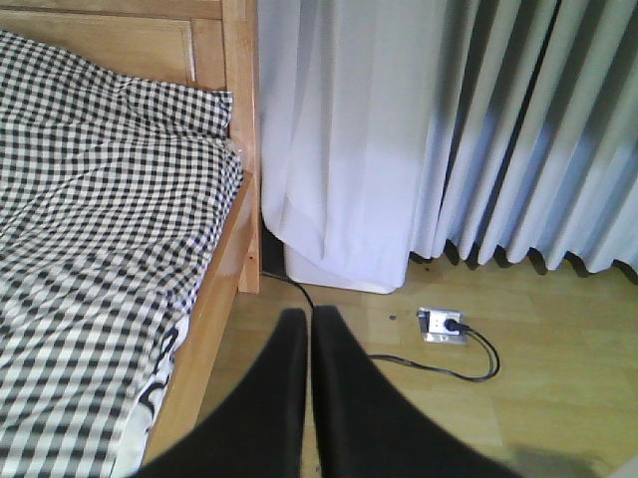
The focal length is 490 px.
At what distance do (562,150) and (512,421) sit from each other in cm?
70.6

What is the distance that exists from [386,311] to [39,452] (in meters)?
1.068

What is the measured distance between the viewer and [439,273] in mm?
1556

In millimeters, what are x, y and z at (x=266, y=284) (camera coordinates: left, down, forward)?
(120, 198, 1475)

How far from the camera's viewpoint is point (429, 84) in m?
1.142

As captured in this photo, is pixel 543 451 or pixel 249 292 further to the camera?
pixel 249 292

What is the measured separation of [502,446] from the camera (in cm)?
109.7

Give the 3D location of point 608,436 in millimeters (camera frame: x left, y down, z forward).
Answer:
(-685, 498, 1132)

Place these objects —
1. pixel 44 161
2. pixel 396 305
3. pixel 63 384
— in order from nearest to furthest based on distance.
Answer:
1. pixel 63 384
2. pixel 44 161
3. pixel 396 305

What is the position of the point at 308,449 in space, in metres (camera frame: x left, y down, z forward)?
(-0.004, 0.495, 1.064)

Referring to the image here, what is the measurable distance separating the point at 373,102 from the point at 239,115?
31.5cm

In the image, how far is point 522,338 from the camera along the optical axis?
1.353 meters

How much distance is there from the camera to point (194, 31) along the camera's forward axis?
103.3 centimetres

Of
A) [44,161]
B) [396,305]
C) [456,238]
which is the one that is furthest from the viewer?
[456,238]

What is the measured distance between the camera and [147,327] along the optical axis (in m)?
0.599

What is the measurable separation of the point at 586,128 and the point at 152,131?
1116mm

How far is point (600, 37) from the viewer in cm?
116.1

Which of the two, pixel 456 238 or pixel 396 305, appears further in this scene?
pixel 456 238

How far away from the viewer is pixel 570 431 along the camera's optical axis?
1135 millimetres

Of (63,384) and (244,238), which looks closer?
(63,384)

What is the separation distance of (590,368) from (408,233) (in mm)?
571

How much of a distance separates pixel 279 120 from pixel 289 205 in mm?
216

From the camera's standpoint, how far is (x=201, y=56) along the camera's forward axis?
106.5 cm
